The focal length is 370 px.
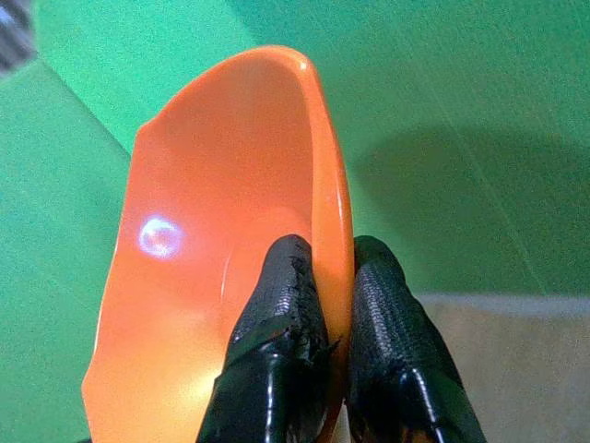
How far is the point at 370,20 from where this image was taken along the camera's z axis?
0.661ft

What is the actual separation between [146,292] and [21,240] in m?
0.430

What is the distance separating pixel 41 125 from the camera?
1.730ft

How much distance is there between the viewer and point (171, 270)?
22.6cm

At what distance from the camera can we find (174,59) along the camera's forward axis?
330 mm

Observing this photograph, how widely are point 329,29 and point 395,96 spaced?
5.6cm

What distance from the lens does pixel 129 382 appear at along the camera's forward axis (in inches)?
8.11

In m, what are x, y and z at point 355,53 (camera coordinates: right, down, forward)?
(0.035, -0.097, 0.220)

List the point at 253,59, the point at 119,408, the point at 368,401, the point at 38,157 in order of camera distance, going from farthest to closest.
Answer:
the point at 38,157, the point at 119,408, the point at 253,59, the point at 368,401

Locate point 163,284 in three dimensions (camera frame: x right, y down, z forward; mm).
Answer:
(-80, 41, 226)

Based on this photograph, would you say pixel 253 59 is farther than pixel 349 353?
Yes

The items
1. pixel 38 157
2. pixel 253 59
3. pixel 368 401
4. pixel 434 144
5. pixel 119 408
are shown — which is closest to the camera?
pixel 368 401

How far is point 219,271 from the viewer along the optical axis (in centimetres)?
21.3

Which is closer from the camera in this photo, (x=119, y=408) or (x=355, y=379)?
(x=355, y=379)

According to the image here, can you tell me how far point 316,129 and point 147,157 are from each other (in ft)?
0.538

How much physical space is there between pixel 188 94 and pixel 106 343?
0.153m

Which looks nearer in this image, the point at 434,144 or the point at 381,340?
the point at 381,340

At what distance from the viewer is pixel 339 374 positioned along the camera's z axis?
0.069 metres

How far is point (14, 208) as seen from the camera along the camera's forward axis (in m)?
0.527

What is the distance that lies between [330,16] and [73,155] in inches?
19.06

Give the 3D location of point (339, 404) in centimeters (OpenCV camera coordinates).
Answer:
(0.8, 3.4, 6.8)

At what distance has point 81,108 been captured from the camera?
542 mm

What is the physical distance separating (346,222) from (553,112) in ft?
0.541
